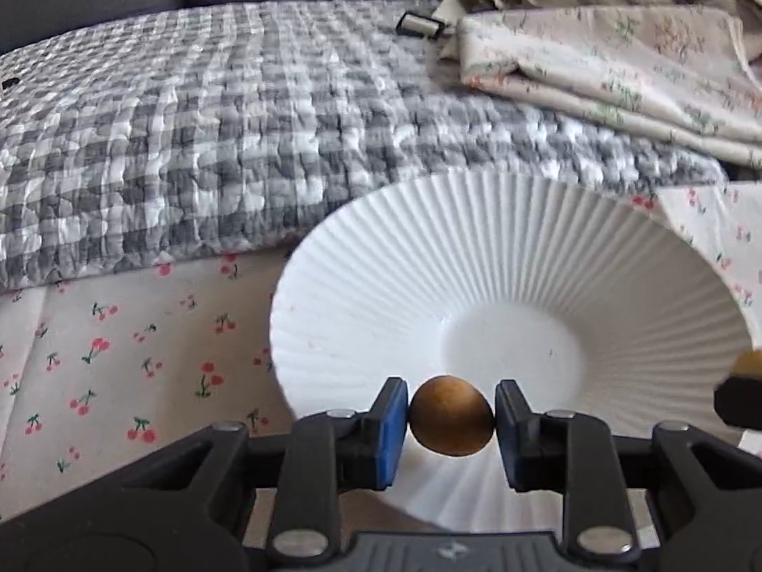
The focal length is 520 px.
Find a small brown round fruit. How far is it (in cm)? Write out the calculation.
Location: (449, 411)
Endpoints: (438, 452), (466, 381)
Apparent size = √((466 − 438)² + (452 − 381)²) = 76 px
True size ≈ 2.1 cm
Distance from the camera = focal length × true size ÷ apparent size = 520 × 2.1 ÷ 76 = 14.4 cm
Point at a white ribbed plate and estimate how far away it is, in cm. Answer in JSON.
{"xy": [480, 276], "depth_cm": 27.4}
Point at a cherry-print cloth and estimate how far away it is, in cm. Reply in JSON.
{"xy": [28, 392], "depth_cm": 19.8}
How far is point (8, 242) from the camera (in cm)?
23.9
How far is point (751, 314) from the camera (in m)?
0.279
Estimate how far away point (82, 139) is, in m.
0.274
